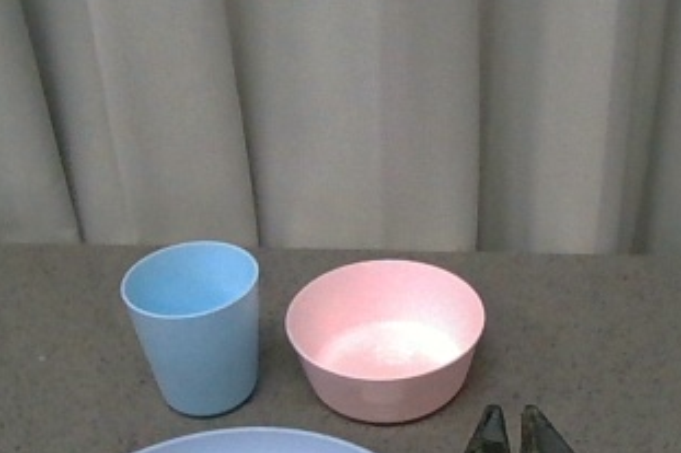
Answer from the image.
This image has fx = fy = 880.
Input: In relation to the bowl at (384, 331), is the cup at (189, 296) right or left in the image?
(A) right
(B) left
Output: B
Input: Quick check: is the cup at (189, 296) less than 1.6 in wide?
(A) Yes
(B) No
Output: B
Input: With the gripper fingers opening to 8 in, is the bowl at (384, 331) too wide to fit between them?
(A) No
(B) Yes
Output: A
